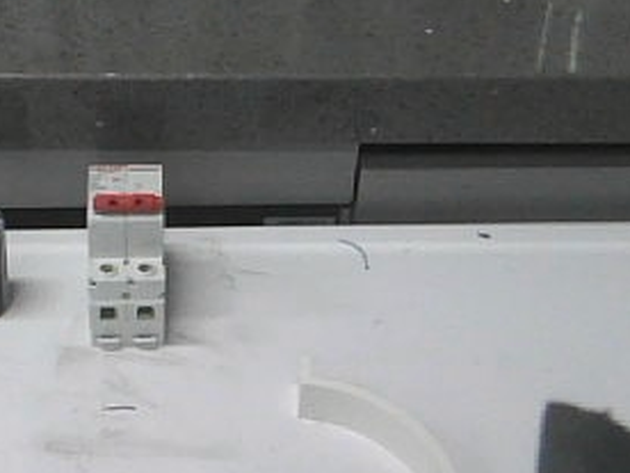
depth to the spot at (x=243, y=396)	51 centimetres
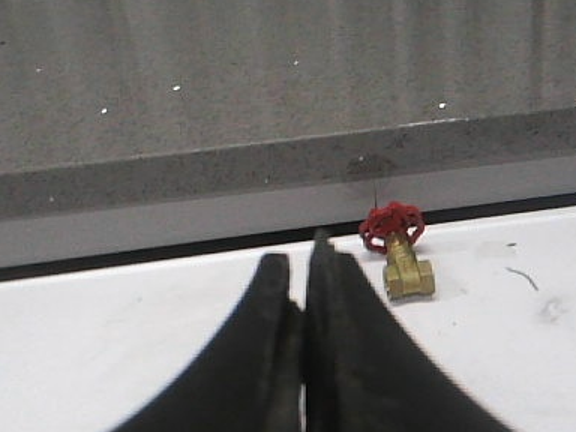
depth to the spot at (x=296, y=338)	11 centimetres
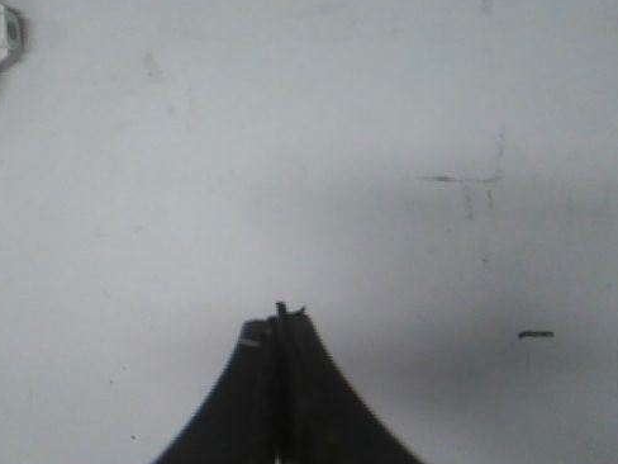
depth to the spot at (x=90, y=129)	30 centimetres
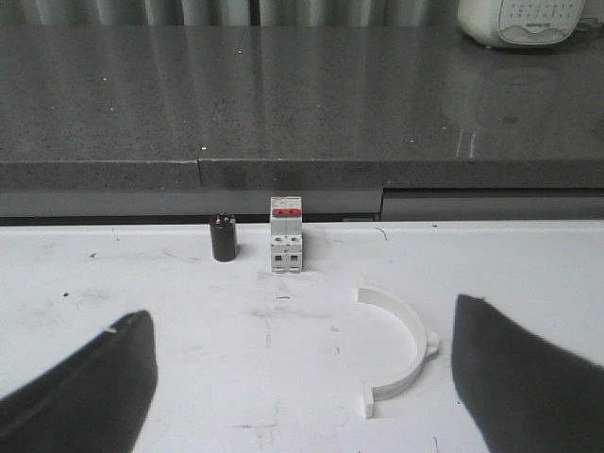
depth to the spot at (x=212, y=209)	60 centimetres
